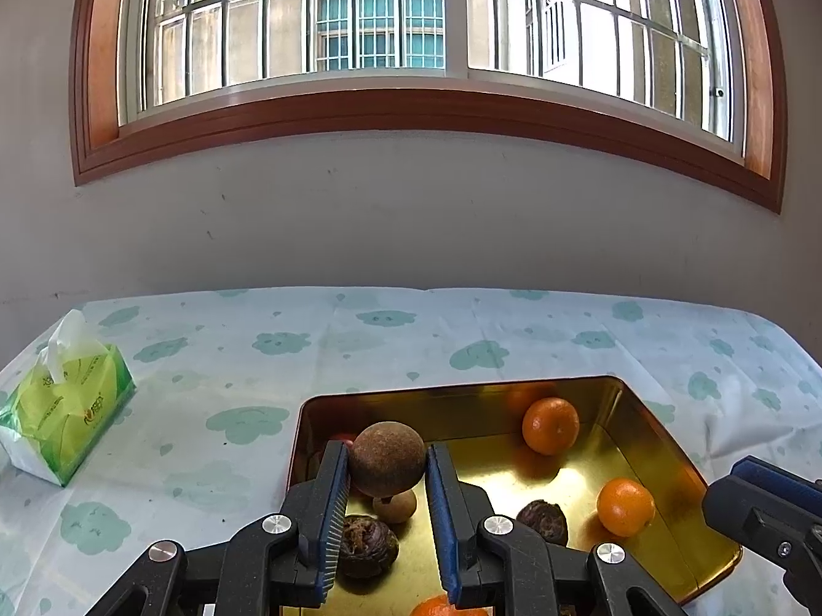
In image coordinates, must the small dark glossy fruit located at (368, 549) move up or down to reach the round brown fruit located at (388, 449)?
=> up
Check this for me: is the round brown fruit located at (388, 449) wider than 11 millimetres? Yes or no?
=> Yes
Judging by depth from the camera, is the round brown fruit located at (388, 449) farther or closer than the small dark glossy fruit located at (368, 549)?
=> closer
